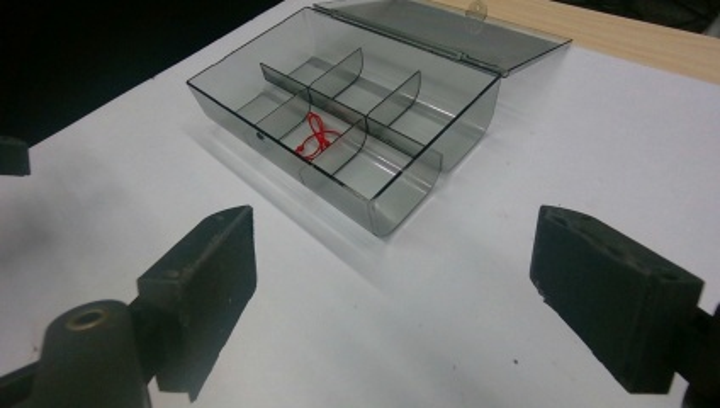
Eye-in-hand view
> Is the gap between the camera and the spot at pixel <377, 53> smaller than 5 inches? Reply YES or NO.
NO.
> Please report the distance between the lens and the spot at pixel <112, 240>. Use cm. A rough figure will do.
Its depth is about 24 centimeters.
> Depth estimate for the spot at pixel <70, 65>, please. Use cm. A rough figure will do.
About 34 centimeters from the camera.
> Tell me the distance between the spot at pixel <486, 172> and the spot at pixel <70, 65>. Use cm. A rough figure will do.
I get 38 centimeters.
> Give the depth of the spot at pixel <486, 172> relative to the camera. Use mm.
It's roughly 233 millimeters from the lens.
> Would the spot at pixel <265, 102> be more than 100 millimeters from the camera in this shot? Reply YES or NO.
YES.
